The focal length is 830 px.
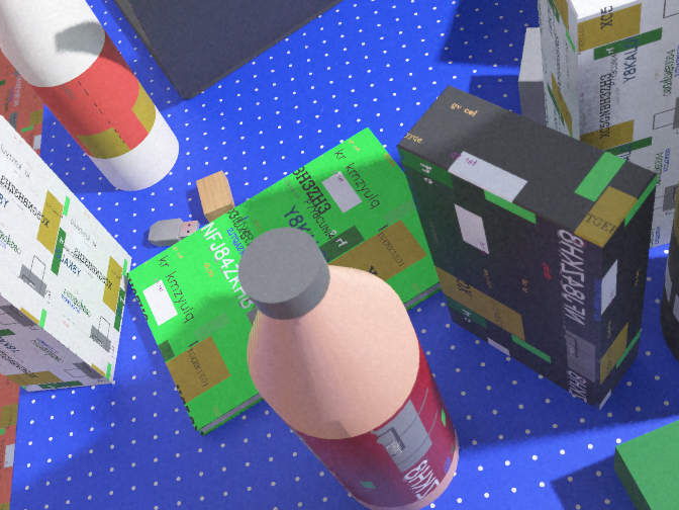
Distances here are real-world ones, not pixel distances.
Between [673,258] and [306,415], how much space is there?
0.624 feet

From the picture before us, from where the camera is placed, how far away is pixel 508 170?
1.077 ft

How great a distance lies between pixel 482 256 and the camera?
1.255ft

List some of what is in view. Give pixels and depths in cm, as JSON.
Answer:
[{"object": "box", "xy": [534, 239], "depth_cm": 33.4}, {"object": "block", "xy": [215, 195], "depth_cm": 56.9}, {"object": "book", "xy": [211, 300], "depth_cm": 52.8}, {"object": "bottle", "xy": [347, 372], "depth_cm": 31.1}]

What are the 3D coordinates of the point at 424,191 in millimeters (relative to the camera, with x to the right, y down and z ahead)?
(37, -28, 368)

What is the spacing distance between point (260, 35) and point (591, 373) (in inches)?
13.90

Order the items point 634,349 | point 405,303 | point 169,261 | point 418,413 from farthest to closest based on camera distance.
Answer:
point 169,261
point 405,303
point 634,349
point 418,413

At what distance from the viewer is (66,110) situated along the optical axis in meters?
0.532

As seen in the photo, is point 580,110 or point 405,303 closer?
point 580,110

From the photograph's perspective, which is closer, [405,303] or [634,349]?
[634,349]

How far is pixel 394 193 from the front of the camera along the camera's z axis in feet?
1.752

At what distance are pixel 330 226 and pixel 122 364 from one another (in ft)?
0.530

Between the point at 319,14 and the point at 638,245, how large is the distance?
382 mm

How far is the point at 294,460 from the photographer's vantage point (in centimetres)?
47.1

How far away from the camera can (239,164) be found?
0.594 meters

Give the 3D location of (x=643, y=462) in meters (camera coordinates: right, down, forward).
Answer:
(0.140, 0.096, 0.390)

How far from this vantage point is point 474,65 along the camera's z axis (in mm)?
585

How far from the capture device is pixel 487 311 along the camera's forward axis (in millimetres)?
436
